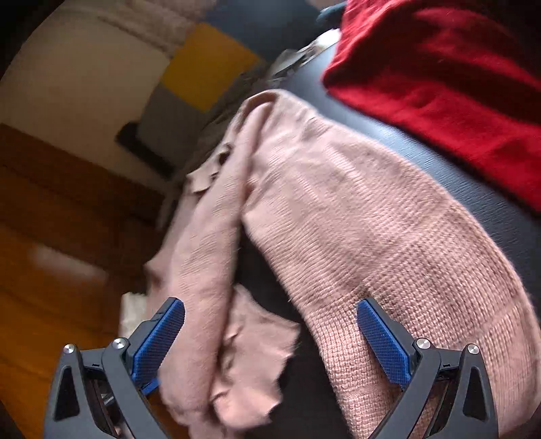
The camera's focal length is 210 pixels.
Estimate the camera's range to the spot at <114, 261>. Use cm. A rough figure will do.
105 centimetres.
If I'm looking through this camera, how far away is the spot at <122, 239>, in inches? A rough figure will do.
45 inches.
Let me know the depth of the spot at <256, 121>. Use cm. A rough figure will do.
29 centimetres.
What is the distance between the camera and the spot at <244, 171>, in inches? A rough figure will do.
10 inches.
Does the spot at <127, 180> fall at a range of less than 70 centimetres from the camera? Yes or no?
No.
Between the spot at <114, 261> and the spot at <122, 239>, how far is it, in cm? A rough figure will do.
17 centimetres.
